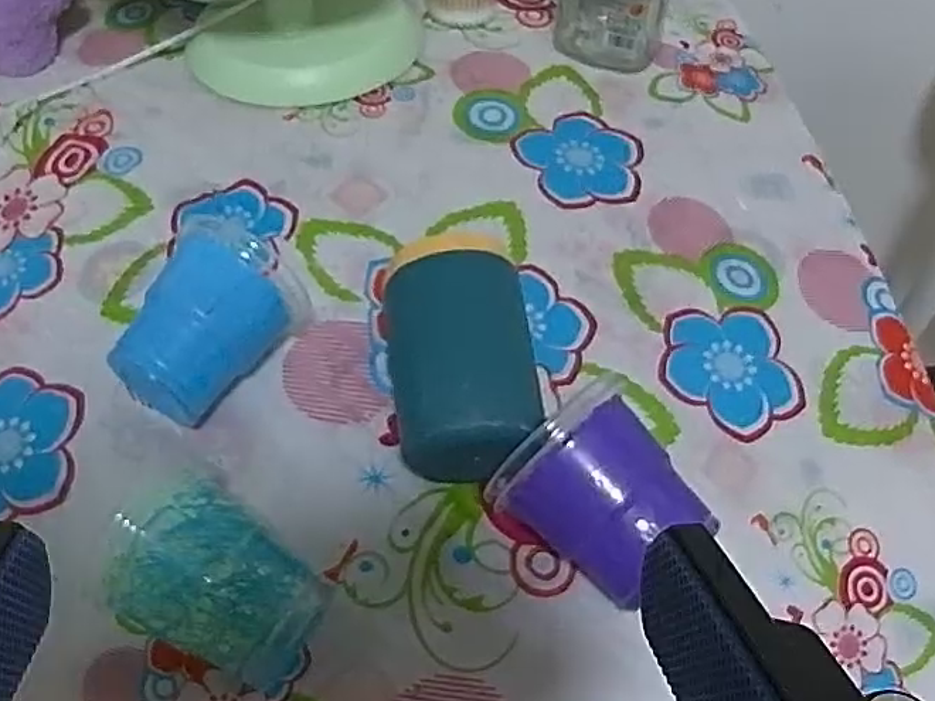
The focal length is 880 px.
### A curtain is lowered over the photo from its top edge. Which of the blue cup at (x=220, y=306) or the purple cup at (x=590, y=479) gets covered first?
The blue cup

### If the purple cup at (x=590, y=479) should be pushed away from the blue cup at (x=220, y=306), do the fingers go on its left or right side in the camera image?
Left

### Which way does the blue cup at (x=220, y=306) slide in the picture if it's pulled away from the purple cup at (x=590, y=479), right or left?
Left

